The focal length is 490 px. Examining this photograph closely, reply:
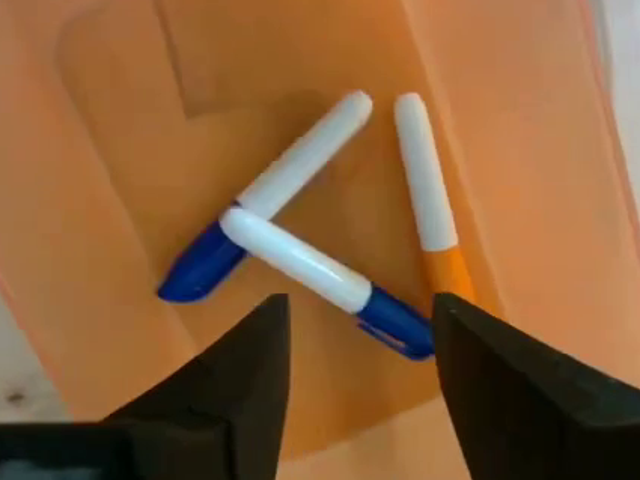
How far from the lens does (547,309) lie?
7.31 inches

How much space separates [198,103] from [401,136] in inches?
2.57

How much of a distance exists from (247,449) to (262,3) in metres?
0.132

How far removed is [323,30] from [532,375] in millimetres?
125

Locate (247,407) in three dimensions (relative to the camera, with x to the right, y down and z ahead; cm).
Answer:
(-1.0, 2.2, 6.5)

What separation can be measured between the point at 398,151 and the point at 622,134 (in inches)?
3.40

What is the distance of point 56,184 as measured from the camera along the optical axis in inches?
5.98

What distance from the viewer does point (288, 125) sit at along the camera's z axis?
0.522 feet

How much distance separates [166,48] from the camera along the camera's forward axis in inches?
5.88

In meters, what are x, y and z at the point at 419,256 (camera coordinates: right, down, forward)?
(0.035, 0.006, 0.174)

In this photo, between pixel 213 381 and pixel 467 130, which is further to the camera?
pixel 467 130

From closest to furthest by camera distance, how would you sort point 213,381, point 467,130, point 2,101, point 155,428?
point 155,428
point 213,381
point 2,101
point 467,130

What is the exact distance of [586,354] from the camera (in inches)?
7.59

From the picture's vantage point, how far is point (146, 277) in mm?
162

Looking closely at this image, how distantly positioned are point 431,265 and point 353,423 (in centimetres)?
6.7

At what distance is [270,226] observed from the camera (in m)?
0.152

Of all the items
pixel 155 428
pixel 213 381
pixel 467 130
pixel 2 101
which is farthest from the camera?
pixel 467 130

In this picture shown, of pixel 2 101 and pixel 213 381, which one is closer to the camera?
pixel 213 381

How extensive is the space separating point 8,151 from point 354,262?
11.4 centimetres

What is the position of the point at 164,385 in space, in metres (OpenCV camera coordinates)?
(-0.021, 0.019, 0.065)

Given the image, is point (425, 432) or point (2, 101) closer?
point (2, 101)

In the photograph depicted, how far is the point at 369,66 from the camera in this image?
16.0cm

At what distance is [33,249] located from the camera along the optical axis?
0.154 m
